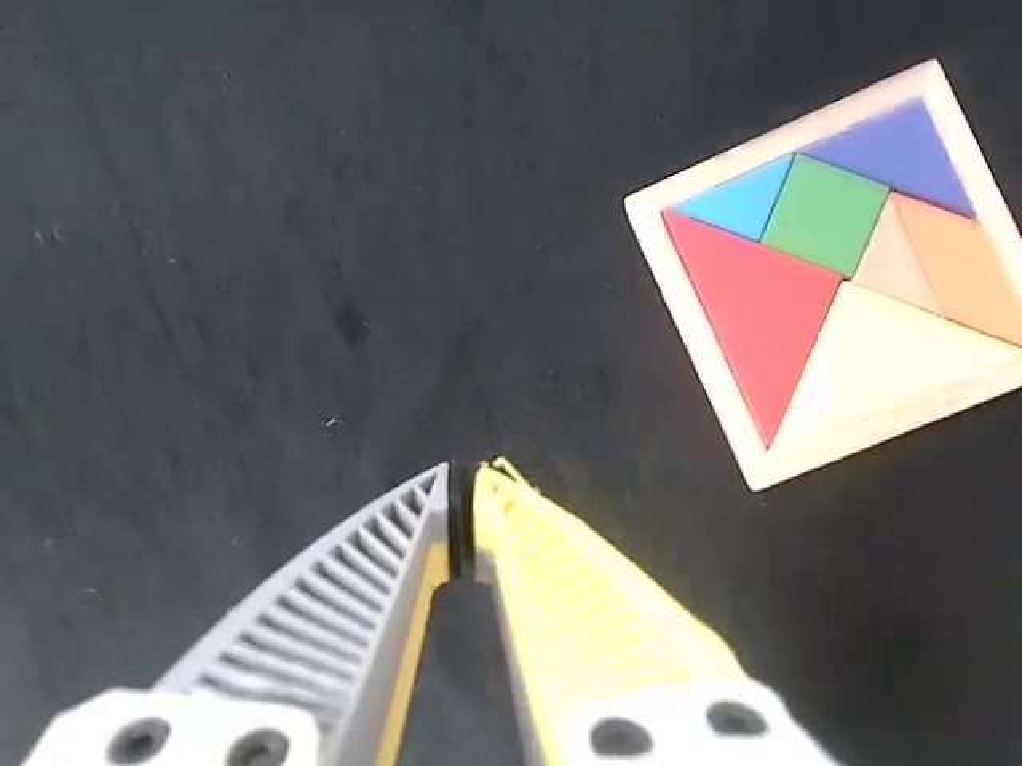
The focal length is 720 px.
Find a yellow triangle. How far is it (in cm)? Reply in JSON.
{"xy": [882, 355], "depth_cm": 26.6}
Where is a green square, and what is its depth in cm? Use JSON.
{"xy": [824, 216], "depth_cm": 26.6}
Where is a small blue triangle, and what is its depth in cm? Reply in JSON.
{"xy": [736, 206], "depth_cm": 27.1}
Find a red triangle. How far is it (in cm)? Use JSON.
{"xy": [764, 299], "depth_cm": 27.0}
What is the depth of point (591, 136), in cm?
28.0
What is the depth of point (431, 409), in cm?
28.5
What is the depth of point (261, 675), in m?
0.081
